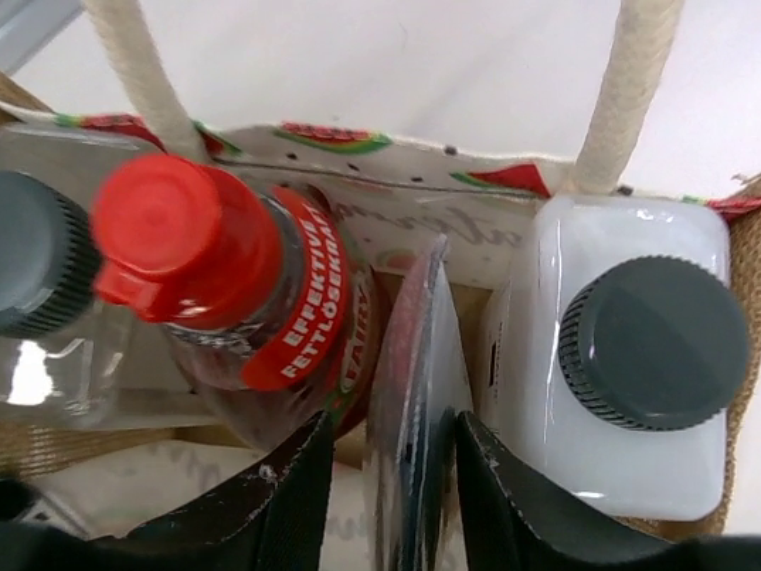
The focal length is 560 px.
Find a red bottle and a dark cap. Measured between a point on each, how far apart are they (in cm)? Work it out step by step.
Red bottle: at (261, 294), depth ≈ 10.7 cm
Dark cap: at (26, 258), depth ≈ 11.4 cm
Offset in the image plane ≈ 5.1 cm
Depth offset = 11.4 - 10.7 = 0.7 cm
Straight-line distance = √(offset in the image plane² + depth offset²) = √(5.1² + 0.7²) = 5.1 cm
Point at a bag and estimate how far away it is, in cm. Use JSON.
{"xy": [397, 190], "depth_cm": 17.1}
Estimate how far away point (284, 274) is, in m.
0.113
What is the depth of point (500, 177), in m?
0.151
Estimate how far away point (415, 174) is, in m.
0.159
